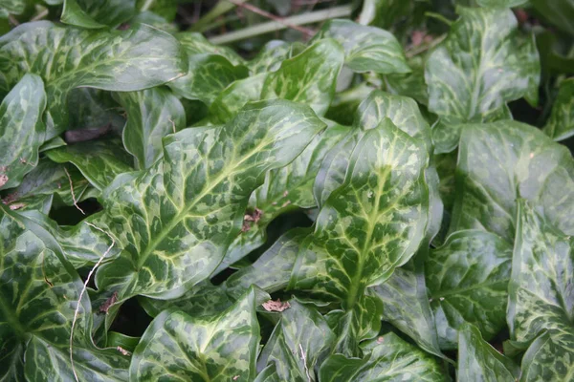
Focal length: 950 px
Is the brown dried leaf fragment at (86, 134) or the leaf at (365, 227) the nearer one?
leaf
